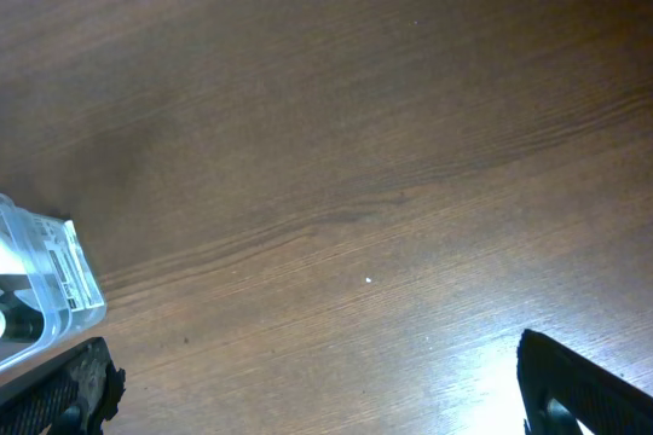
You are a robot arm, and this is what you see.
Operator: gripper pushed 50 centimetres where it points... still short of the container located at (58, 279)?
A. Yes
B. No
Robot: B
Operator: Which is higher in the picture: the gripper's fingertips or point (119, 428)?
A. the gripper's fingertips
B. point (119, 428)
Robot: A
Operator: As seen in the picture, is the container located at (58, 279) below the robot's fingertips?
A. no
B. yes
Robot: A
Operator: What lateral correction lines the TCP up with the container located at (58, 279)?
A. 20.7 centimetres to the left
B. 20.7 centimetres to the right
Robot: A
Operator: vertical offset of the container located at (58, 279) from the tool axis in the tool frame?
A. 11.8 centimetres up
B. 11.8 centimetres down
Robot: B
